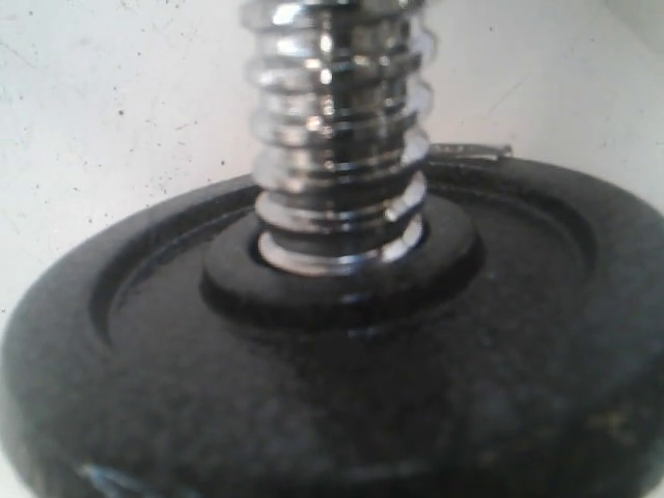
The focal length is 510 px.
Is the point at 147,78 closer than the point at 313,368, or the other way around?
the point at 313,368

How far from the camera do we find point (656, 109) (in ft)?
0.498

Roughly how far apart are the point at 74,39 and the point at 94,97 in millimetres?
14

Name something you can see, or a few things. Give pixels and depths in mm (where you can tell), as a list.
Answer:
- disc (342,384): 65 mm
- threaded rod (337,135)

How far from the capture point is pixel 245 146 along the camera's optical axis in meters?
0.142

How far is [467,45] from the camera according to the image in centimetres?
14.4

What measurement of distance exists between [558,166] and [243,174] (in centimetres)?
9.0

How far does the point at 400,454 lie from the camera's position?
5.5cm

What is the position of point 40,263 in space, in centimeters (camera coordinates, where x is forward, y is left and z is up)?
(14.6, 8.2, -1.0)

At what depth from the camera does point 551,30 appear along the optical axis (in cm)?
14.4

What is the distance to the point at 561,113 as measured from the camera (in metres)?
0.151

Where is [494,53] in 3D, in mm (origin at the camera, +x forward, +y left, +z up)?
(145, -46, 49)

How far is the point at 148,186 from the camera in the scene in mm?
140

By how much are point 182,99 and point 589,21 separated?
0.373 ft

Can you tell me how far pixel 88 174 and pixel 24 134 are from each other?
0.018 metres

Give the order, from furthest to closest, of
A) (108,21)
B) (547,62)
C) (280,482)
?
(547,62) > (108,21) > (280,482)

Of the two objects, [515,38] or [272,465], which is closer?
[272,465]

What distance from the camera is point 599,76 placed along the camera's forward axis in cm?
14.8
